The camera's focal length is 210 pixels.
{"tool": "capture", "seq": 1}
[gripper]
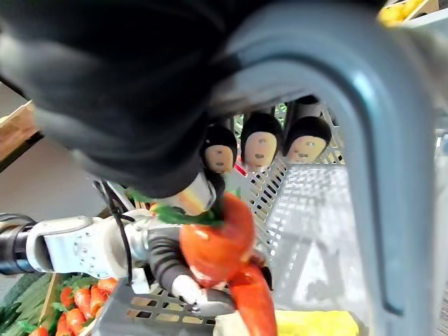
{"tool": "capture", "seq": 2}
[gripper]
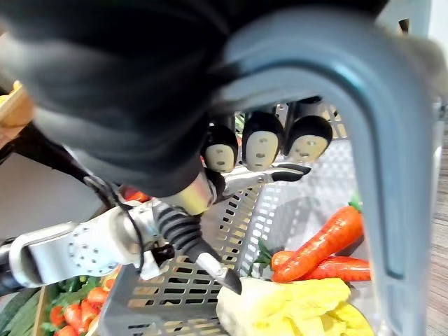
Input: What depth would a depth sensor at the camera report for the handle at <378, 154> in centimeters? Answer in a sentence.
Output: It's roughly 5.3 cm from the lens.
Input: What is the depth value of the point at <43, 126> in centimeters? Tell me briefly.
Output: Approximately 6.1 cm.
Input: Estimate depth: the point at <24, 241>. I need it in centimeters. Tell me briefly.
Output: Roughly 22.5 cm from the viewpoint.
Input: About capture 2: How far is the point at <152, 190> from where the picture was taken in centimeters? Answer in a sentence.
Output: The depth is 8.3 cm.
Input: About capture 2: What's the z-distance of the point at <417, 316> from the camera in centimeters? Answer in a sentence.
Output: It's 7.4 cm away.
